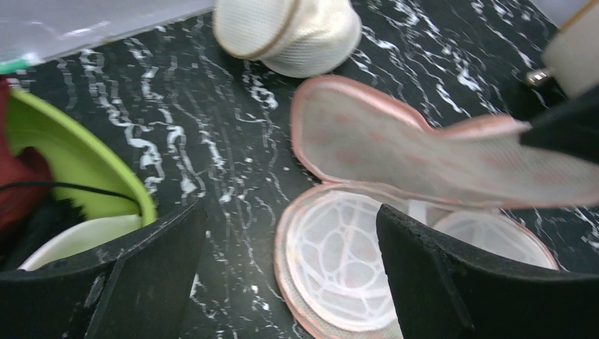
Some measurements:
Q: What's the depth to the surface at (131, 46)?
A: 43.4 cm from the camera.
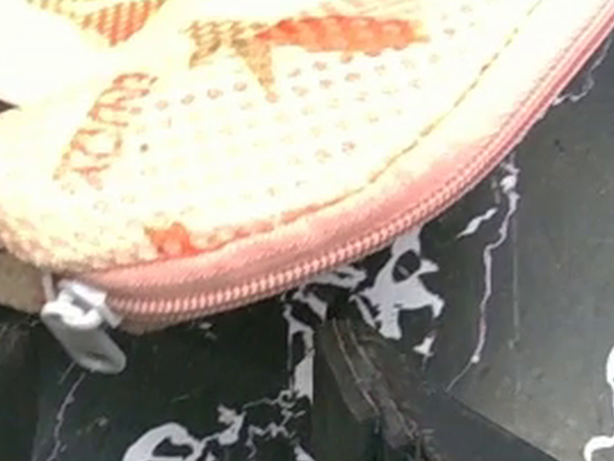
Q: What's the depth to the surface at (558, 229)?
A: 26.9 cm from the camera.
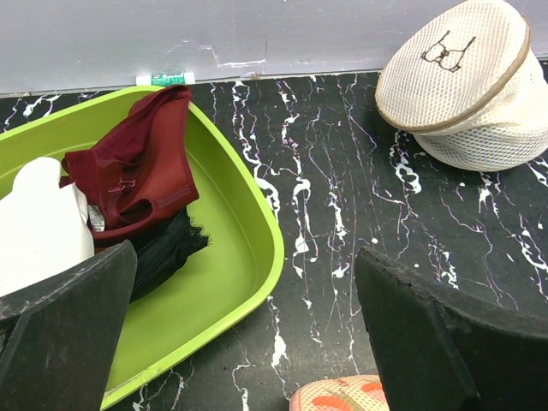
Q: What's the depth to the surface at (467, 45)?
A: 39.0 cm from the camera.
